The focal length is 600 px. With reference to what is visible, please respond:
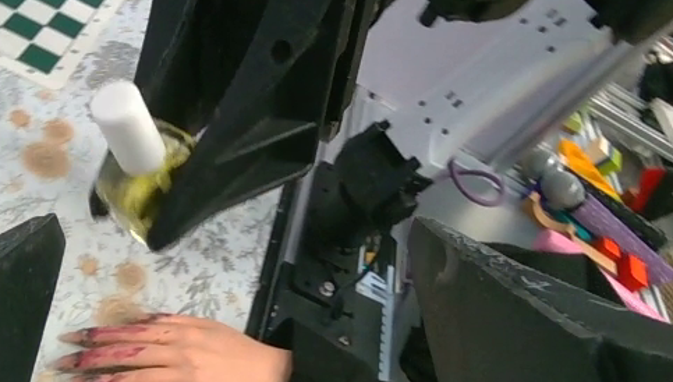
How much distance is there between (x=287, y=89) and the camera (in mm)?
220

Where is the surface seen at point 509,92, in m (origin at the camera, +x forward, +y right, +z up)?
(0.542, 0.146, 0.086)

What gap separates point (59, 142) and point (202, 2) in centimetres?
41.3

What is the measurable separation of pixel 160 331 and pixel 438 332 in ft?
1.227

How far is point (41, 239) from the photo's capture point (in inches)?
4.97

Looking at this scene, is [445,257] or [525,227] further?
[525,227]

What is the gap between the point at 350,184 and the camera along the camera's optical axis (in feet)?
1.940

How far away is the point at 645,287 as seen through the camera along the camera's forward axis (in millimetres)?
947

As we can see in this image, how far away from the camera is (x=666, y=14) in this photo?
49.4 centimetres

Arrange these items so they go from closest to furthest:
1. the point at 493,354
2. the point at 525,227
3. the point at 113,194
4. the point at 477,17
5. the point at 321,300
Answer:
the point at 493,354 < the point at 113,194 < the point at 477,17 < the point at 321,300 < the point at 525,227

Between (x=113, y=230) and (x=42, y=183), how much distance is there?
80mm

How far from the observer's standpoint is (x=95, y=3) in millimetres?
712

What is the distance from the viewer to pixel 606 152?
45.37 inches

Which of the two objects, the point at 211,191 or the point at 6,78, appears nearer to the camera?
the point at 211,191

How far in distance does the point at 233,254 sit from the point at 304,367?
153 millimetres

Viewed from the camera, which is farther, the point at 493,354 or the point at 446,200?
the point at 446,200

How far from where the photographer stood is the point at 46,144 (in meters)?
0.546

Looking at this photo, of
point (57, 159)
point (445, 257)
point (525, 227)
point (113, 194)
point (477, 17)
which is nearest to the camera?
point (445, 257)

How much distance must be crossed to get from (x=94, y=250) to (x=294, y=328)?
7.41 inches

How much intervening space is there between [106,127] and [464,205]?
736mm

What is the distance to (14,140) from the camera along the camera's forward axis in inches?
20.79

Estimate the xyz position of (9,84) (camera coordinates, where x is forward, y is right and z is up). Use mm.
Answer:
(562, -334, 108)

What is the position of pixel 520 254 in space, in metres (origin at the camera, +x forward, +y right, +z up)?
(0.756, 0.212, -0.073)
